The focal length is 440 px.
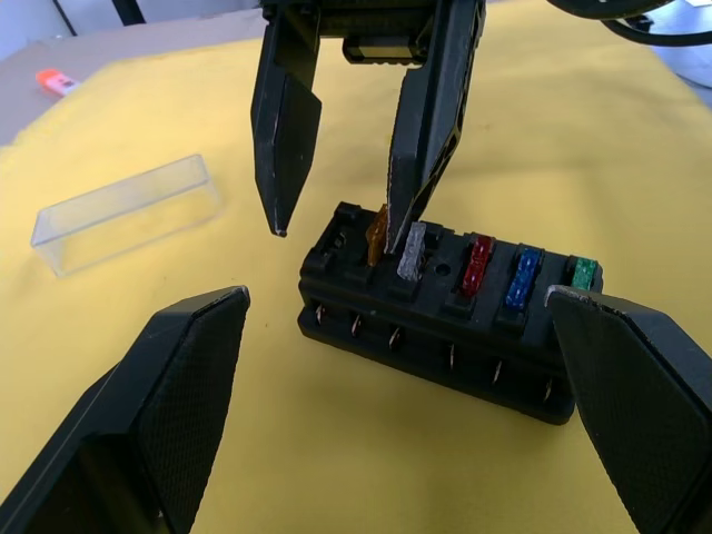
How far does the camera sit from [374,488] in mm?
130

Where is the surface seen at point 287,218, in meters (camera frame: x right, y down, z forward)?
(-0.023, -0.015, 0.153)

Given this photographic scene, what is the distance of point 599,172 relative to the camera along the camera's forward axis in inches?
8.30

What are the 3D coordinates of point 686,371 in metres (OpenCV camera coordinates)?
(0.049, 0.016, 0.064)

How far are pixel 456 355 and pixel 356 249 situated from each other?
49 millimetres

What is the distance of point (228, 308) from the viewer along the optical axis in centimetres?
9.1

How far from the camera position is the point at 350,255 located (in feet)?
0.513

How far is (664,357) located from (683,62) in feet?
0.998

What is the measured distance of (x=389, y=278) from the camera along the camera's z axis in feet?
0.490

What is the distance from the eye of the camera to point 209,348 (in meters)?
0.079

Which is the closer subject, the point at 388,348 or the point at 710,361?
the point at 710,361

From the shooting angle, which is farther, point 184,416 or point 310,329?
point 310,329

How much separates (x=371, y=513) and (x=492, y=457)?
3.9 centimetres

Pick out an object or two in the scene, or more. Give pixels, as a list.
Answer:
- clear cover (129, 211)

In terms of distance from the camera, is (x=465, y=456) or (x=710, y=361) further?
(x=465, y=456)

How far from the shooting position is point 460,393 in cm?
14.9

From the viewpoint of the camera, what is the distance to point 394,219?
136mm

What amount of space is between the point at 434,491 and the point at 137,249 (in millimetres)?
189
